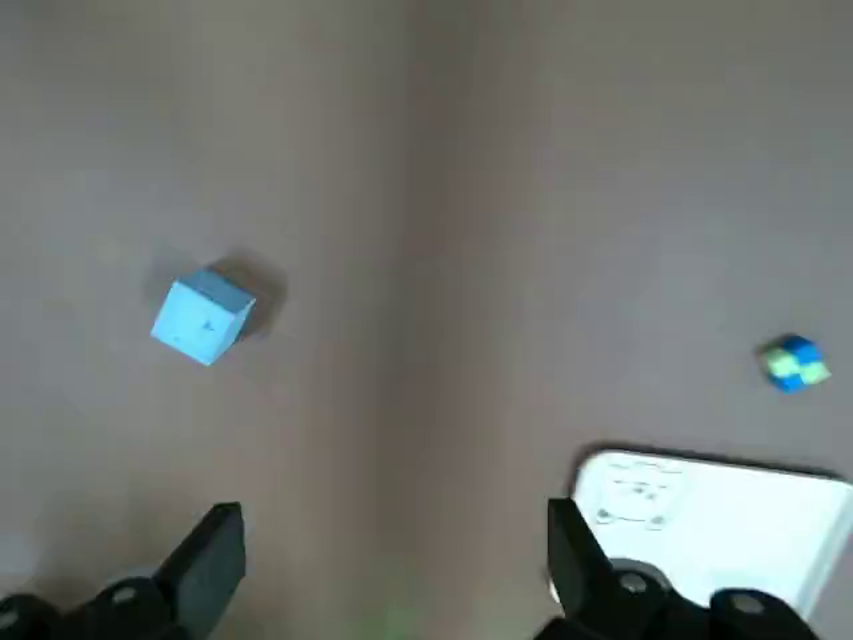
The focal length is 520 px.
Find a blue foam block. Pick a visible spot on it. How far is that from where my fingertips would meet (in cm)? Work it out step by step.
Where the fingertips would meet: at (399, 503), depth ≈ 15.6 cm
Blue foam block: at (200, 318), depth ≈ 45.6 cm
Ahead = object depth − fingertip depth = 45.6 − 15.6 = 30.0 cm
Right of the fingertips ≈ -19.3 cm
Down from the fingertips ≈ -5.8 cm
Straight-line distance = √(ahead² + right² + down²) = √(30.0² + (-19.3)² + (-5.8)²) = 36.1 cm
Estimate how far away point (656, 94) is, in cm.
43.5
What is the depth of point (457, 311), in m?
0.50
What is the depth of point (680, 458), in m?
0.55
